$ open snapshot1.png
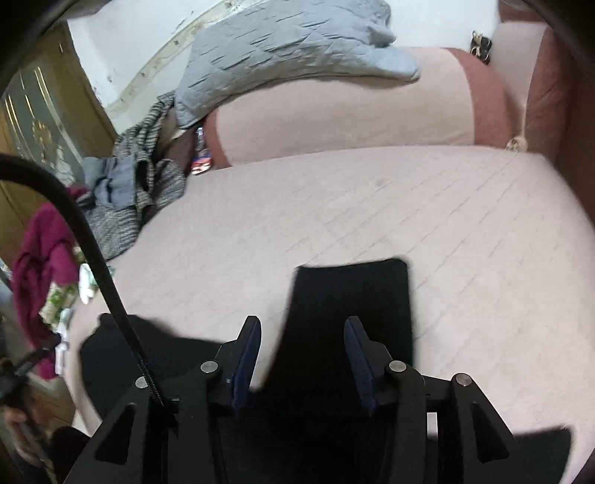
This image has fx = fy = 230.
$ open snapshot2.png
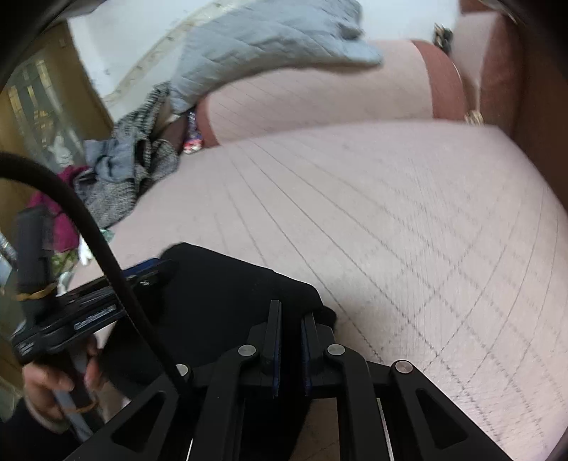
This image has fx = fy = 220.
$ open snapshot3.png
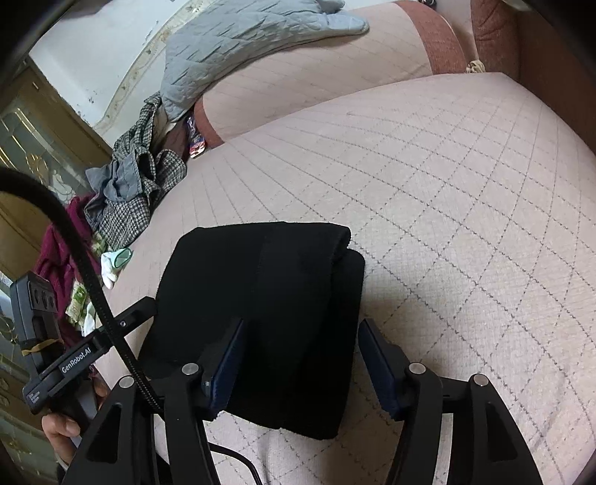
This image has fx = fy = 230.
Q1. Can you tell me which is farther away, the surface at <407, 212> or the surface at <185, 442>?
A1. The surface at <407, 212>.

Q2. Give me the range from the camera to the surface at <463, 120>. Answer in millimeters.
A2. About 200 millimeters.

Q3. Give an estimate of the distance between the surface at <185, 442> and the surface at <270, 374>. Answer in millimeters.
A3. About 72 millimeters.

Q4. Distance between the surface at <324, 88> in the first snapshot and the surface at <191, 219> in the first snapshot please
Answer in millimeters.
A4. About 366 millimeters.

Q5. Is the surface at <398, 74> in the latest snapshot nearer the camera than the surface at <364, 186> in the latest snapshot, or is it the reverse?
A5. The surface at <364, 186> in the latest snapshot.

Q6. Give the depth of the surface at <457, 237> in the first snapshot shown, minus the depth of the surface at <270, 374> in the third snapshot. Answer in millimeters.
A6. 83 millimeters.

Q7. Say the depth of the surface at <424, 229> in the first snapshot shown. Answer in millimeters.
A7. About 211 millimeters.

